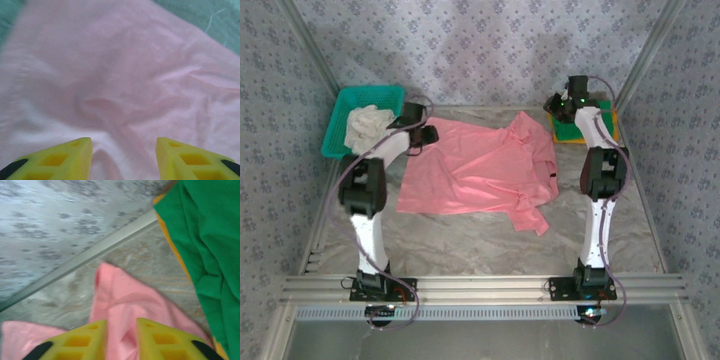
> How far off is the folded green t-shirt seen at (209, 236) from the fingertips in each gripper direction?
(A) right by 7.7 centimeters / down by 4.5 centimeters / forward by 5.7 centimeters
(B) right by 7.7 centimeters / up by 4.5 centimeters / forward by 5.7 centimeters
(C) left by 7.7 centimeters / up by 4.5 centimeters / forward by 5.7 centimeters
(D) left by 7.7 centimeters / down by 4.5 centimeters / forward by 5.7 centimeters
B
